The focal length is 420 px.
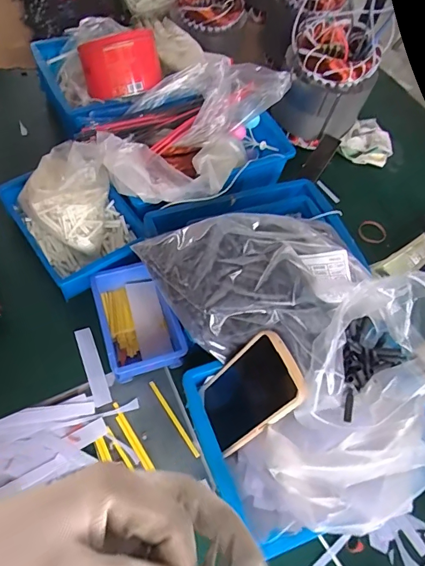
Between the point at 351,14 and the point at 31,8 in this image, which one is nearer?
the point at 351,14

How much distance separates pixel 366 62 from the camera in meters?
0.686

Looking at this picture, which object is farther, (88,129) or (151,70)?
(151,70)

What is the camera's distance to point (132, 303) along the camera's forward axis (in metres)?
0.600

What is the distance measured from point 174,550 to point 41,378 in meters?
0.617

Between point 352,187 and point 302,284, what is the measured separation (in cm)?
44.7

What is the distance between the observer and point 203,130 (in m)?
0.644

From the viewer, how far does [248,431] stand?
0.469 meters

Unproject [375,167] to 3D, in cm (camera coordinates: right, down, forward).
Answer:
(30.8, -22.2, 82.6)

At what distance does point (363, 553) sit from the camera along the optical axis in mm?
515

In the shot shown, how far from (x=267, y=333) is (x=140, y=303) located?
0.216 meters

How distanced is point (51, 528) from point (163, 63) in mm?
762

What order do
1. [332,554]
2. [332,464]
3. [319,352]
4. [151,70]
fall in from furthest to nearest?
[151,70] → [332,554] → [332,464] → [319,352]

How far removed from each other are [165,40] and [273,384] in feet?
2.140

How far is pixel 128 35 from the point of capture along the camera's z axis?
645 mm

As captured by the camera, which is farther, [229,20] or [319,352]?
[229,20]

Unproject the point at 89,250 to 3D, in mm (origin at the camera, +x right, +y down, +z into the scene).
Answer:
(-179, -47, 598)

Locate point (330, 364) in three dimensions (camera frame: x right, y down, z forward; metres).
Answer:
(0.097, 0.068, 0.362)

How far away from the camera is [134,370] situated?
1.700ft

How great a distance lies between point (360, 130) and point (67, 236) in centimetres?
60.2

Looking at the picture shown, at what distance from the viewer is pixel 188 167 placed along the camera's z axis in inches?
25.42

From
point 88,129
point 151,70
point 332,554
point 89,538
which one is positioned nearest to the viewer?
point 89,538

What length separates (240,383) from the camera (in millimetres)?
488
